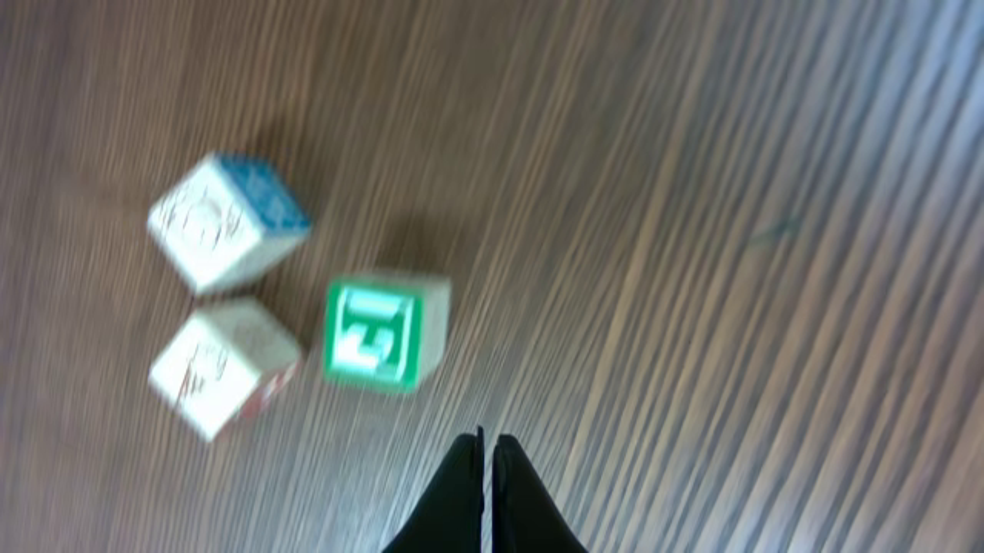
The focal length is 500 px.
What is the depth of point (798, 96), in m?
0.146
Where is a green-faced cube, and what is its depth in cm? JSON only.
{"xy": [388, 307], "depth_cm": 14.3}
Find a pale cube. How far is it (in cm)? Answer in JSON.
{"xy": [226, 223], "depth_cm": 14.9}
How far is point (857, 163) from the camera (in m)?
0.145
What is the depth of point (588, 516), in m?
0.170
